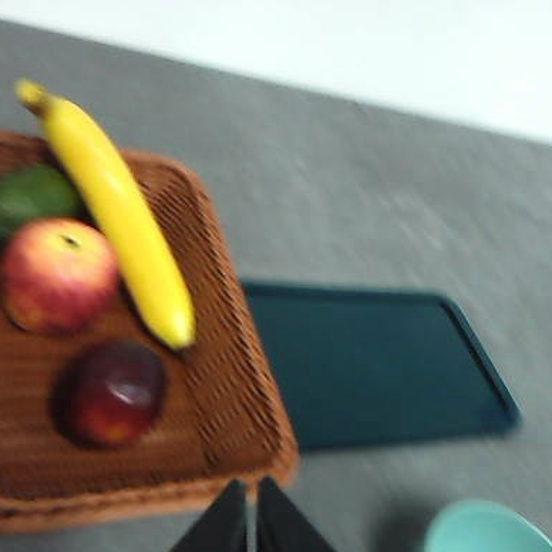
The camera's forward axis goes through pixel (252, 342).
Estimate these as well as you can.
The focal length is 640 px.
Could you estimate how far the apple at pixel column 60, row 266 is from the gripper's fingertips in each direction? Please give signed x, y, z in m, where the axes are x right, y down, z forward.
-0.113, -0.074, 0.255
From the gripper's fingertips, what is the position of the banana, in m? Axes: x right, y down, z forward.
-0.112, -0.158, 0.309
